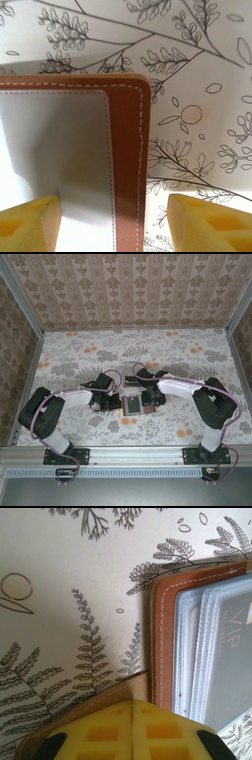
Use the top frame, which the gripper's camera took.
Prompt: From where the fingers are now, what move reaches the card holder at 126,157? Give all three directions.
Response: Shift 0.5 centimeters right, 2.1 centimeters up and 0.6 centimeters forward.

